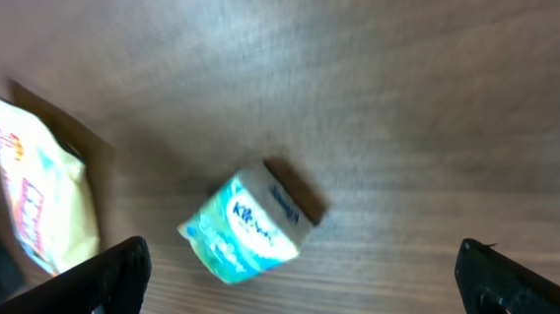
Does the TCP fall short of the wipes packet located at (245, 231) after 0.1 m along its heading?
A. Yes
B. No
B
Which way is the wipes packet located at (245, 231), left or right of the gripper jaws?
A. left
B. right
A
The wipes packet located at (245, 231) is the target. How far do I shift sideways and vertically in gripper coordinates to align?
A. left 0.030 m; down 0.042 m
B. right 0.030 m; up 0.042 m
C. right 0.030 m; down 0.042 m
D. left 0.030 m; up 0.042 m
A
